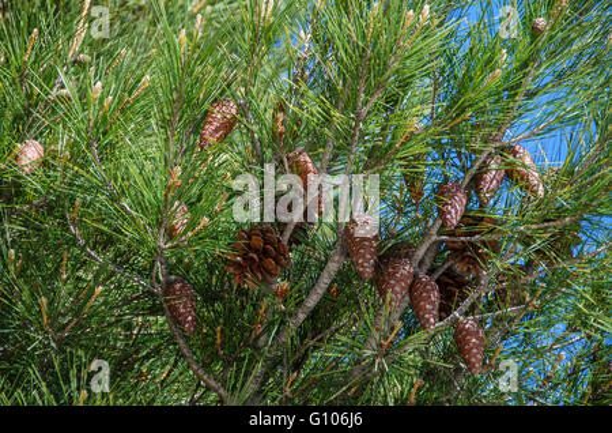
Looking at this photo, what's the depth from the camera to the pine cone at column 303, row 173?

121.7 centimetres

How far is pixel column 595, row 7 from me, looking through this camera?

128.1 centimetres

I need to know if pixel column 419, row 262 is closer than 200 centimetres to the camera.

yes

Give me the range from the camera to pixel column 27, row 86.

139.1 centimetres

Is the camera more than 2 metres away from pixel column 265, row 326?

no

